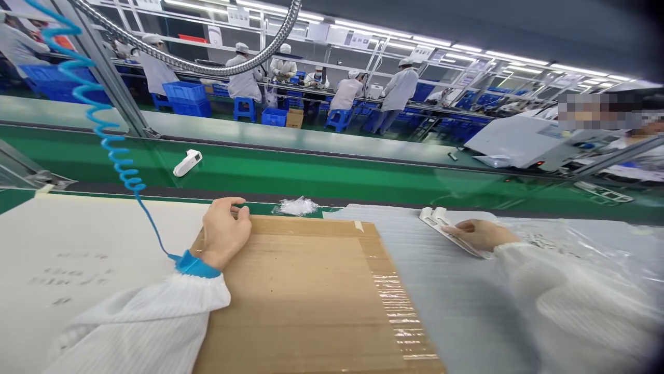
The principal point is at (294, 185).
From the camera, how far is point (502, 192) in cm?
100.6

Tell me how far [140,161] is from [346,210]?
2.740ft

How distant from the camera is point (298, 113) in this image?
101.78 inches

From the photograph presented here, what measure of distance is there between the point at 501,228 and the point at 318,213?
0.36m

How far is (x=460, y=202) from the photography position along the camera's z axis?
1.23 m

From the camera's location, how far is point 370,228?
0.36m

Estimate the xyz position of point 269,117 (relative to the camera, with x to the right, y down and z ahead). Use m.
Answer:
(-0.424, -1.555, 2.801)

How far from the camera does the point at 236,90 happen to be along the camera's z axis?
2701mm

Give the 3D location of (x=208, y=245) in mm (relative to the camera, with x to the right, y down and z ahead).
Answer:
(-121, 112, 227)

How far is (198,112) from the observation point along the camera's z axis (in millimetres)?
2818

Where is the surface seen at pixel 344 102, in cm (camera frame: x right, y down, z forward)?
(89.8, -193.4, 286.4)

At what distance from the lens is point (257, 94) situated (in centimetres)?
275.6

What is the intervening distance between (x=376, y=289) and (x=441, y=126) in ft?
22.79

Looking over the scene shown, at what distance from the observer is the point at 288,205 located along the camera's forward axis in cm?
35.8

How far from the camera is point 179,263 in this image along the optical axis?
0.658 feet
